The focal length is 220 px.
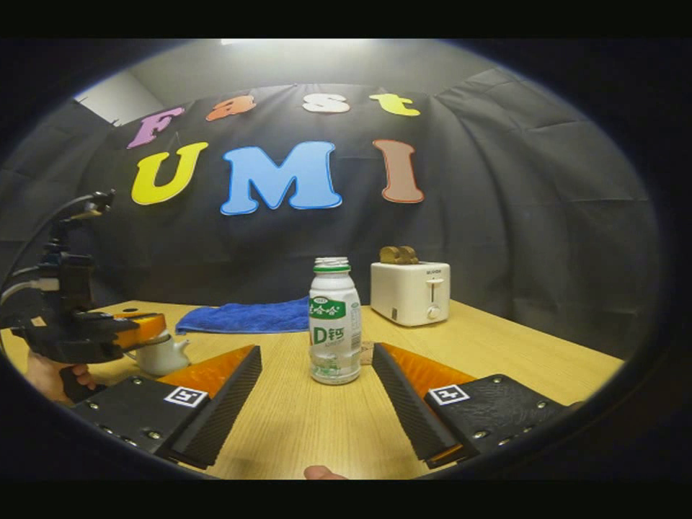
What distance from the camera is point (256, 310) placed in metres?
0.484

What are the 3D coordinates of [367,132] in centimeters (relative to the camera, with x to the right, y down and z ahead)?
(10.5, -49.2, 61.5)

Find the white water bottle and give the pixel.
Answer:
(334, 324)

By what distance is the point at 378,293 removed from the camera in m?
0.533

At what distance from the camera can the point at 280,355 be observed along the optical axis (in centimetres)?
31.1

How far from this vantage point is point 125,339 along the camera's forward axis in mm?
108

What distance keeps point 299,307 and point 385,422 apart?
40.3 centimetres

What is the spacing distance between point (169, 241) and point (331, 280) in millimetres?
627

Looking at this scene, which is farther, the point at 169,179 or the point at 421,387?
the point at 169,179

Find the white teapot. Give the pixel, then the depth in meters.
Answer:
(163,355), 0.169 meters

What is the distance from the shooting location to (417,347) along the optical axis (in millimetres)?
333

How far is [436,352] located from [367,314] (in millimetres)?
249

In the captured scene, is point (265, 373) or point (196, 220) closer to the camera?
point (265, 373)

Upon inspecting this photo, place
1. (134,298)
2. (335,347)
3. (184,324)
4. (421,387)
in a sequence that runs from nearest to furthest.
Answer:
(421,387) < (335,347) < (184,324) < (134,298)

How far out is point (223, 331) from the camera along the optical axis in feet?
1.235

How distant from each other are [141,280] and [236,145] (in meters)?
0.646

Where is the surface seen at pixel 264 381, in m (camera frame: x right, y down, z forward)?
(-0.098, 0.180, 0.225)

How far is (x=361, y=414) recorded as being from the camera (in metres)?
0.170

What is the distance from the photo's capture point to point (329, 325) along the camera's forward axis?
21.9cm

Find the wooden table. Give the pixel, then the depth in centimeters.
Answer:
[301,425], 14.8 centimeters
